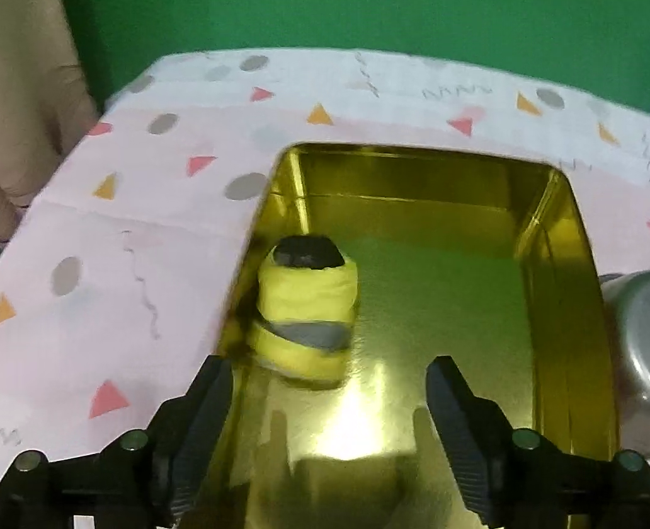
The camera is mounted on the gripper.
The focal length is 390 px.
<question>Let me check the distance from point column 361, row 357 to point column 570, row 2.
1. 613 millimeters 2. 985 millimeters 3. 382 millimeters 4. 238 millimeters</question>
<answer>3. 382 millimeters</answer>
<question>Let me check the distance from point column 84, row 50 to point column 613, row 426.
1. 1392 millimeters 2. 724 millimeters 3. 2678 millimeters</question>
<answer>2. 724 millimeters</answer>
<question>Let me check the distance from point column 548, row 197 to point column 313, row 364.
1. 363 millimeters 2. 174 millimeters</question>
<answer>2. 174 millimeters</answer>
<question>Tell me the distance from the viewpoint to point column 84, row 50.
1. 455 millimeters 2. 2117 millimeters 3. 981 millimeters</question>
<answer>1. 455 millimeters</answer>
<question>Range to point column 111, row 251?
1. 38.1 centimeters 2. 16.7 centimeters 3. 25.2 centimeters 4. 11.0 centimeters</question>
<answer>3. 25.2 centimeters</answer>
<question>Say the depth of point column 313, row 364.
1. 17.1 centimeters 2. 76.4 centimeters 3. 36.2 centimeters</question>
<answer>1. 17.1 centimeters</answer>
